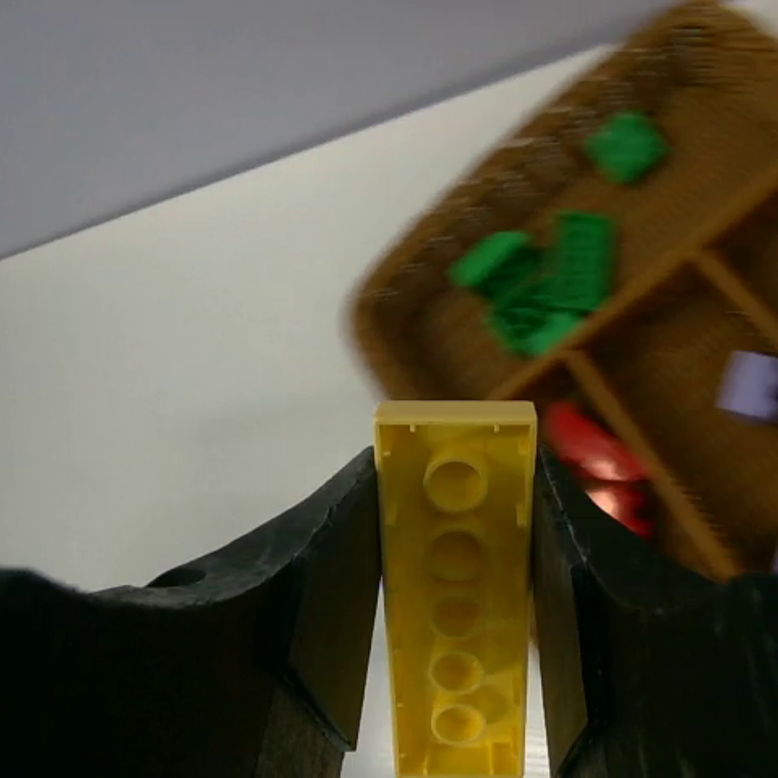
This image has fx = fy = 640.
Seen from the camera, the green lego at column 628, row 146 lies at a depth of 38.4cm.
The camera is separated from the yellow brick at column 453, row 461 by 12.7cm.
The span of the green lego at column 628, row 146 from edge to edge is 3.9cm.
